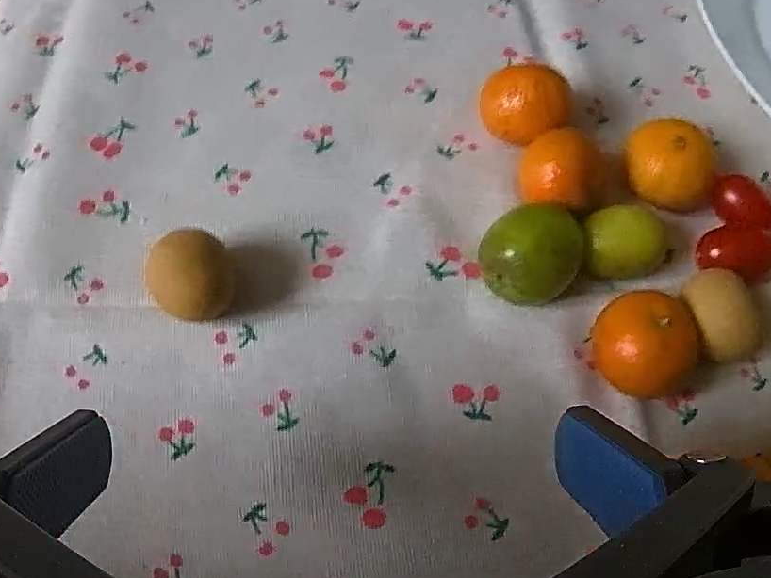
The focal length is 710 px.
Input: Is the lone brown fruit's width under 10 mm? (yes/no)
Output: no
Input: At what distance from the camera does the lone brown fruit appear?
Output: about 193 mm
